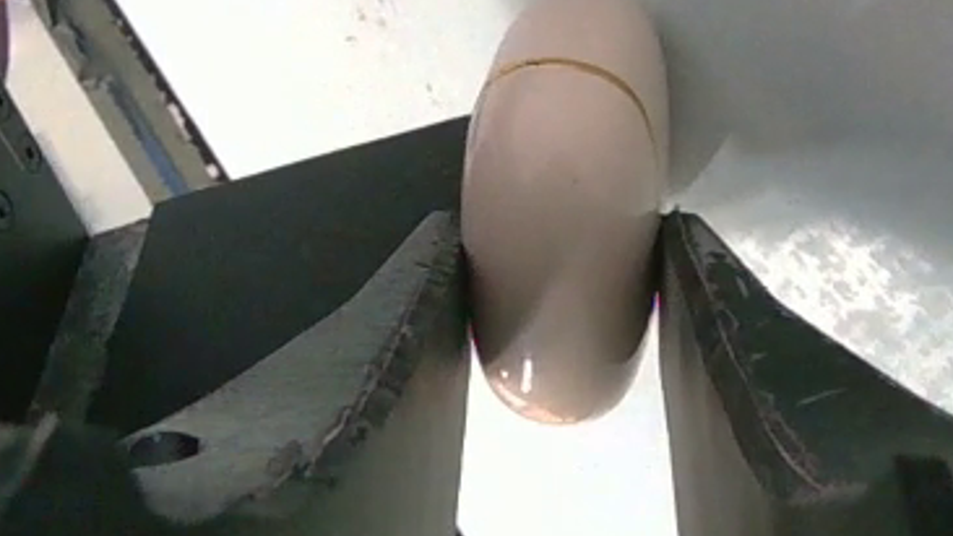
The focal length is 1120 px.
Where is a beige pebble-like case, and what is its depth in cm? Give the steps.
Position in the image: (566, 204)
Opposite edges: (463, 195), (660, 215)
Size in the image = sqrt((660 - 463)**2 + (215 - 195)**2) = 198 px
Actual size ~ 2.2 cm
Distance = focal length * actual size / size in the image = 1120 * 2.2 / 198 = 12.4 cm
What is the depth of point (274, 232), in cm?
17.0
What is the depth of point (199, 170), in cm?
42.1
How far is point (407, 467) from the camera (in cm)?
7.7
